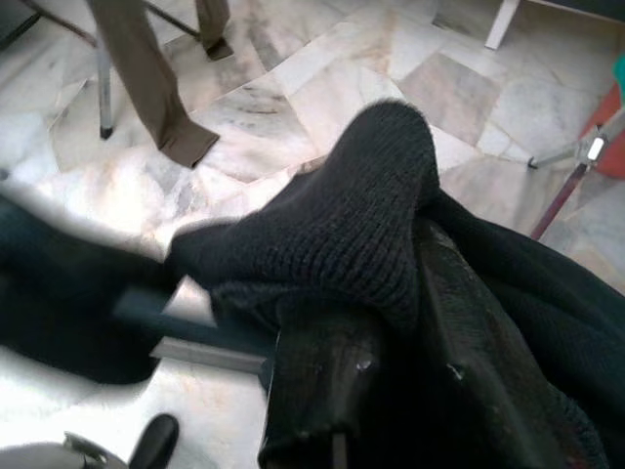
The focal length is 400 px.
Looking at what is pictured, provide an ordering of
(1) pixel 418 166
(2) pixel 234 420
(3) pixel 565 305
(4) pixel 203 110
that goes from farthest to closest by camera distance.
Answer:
(4) pixel 203 110 → (2) pixel 234 420 → (3) pixel 565 305 → (1) pixel 418 166

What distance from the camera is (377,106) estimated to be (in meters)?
0.08

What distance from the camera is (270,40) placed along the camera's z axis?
1.15m

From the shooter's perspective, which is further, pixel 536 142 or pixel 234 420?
pixel 536 142

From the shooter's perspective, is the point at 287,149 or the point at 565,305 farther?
the point at 287,149

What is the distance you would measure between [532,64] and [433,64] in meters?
0.27

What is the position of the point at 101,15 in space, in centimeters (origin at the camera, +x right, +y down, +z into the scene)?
(-38.8, -39.1, 71.4)

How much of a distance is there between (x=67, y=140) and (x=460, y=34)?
1114mm

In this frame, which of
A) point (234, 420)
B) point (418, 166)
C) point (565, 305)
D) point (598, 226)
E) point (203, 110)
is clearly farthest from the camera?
point (203, 110)

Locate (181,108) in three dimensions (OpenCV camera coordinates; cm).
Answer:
(-33.8, -30.7, 99.9)

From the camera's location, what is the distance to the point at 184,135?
1.02m

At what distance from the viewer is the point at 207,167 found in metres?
0.98

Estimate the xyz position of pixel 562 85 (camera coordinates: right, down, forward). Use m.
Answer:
(0.655, -0.380, 1.035)

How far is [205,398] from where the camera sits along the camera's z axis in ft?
2.50

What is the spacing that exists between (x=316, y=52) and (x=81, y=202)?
74.0 centimetres

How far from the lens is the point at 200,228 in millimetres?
106

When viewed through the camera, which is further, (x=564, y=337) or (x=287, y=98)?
(x=287, y=98)

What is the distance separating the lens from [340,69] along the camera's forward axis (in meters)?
1.09

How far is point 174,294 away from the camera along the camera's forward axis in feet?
0.32

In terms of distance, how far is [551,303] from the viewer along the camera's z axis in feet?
0.32

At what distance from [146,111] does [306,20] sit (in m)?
0.58

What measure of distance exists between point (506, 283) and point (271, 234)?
67 mm

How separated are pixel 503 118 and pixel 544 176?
182mm
